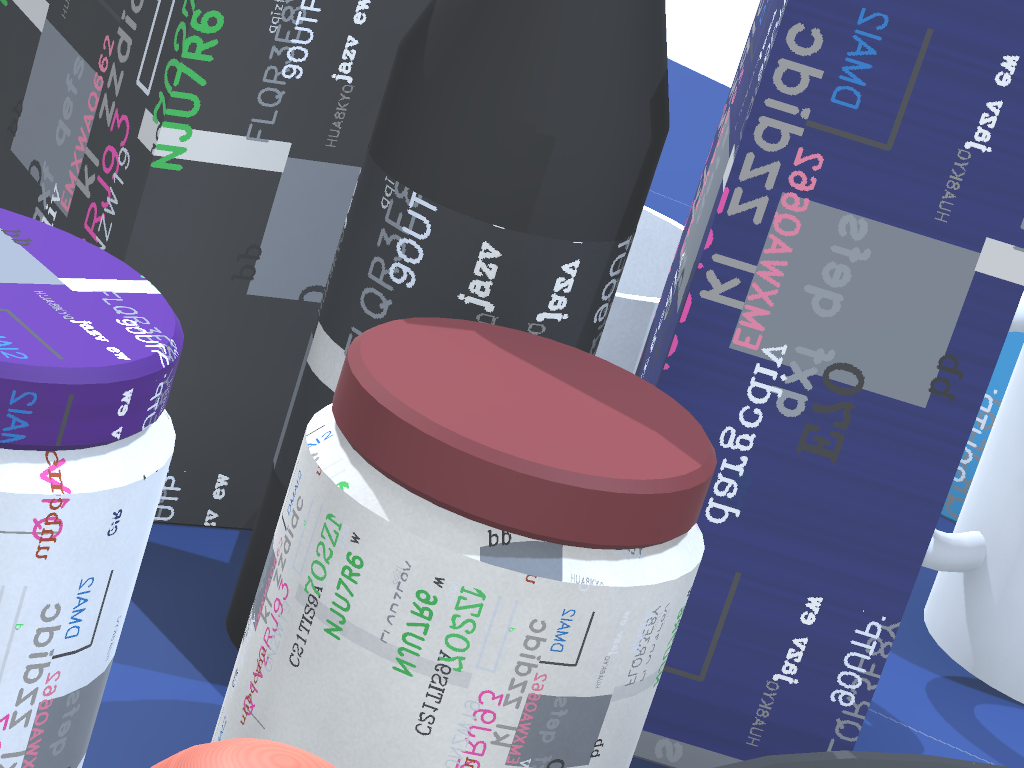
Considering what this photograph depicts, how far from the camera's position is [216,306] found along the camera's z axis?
2.704 ft

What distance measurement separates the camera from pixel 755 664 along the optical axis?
0.794 metres

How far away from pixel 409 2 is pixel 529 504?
0.178m

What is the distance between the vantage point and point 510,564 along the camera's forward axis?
0.674m

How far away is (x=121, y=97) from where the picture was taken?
2.682 feet

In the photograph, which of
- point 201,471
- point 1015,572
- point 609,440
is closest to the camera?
point 609,440

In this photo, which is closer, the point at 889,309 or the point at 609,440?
the point at 609,440

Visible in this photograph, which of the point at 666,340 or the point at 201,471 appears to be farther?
the point at 201,471

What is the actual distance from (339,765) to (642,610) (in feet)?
0.214

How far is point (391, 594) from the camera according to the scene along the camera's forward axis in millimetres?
680

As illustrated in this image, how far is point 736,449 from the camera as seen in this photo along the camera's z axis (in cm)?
77.8

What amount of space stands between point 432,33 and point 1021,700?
10.16 inches

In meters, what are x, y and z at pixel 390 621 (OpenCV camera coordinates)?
(-0.023, 0.045, 0.681)

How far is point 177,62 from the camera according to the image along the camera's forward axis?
793mm

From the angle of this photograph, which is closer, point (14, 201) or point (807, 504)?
point (807, 504)

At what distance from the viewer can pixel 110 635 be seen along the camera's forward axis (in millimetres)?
611

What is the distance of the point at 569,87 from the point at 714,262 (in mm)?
54

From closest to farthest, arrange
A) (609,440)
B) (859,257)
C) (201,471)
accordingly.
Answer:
(609,440), (859,257), (201,471)

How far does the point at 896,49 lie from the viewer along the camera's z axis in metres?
0.746

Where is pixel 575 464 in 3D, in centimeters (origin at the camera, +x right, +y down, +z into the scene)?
(1.2, 1.5, 67.6)

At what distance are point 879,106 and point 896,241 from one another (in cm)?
3.0

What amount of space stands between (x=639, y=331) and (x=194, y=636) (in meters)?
0.130

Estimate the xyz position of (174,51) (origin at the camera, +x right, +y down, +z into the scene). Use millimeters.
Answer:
(-74, -73, 795)
